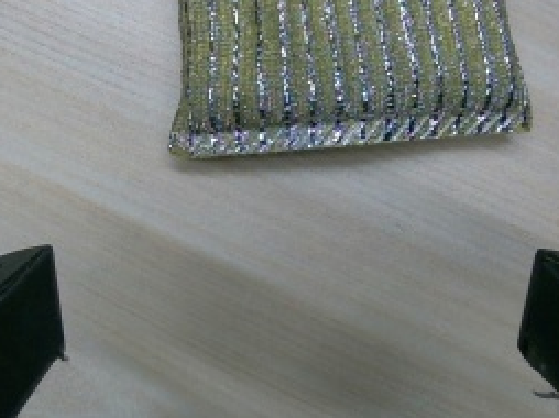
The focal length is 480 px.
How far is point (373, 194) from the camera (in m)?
0.134
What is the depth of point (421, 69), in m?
0.130
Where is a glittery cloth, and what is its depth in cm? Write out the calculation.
Location: (340, 58)
Opposite edges: (183, 63), (518, 63)
Apparent size = 518 - 183 = 335 px
Actual size ≈ 9.2 cm
Distance from the camera = focal length * actual size / apparent size = 480 * 9.2 / 335 = 13.2 cm
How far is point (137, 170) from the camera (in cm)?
13.4
